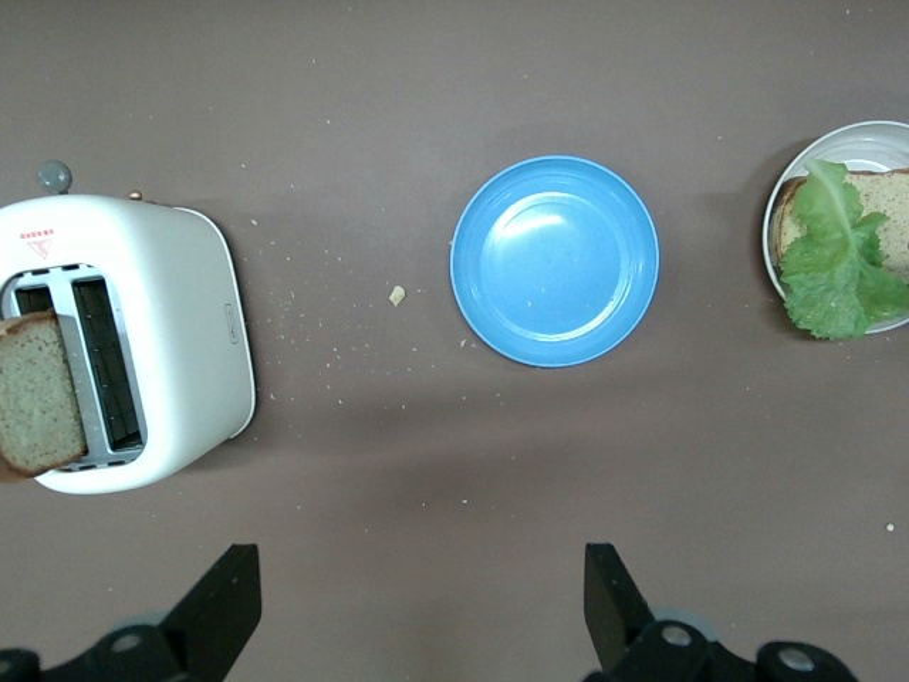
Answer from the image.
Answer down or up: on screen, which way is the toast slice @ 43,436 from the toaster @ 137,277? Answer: down
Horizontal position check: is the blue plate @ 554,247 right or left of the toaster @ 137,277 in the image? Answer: right
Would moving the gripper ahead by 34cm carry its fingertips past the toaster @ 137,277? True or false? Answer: true
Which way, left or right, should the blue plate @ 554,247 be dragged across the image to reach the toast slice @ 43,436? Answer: left
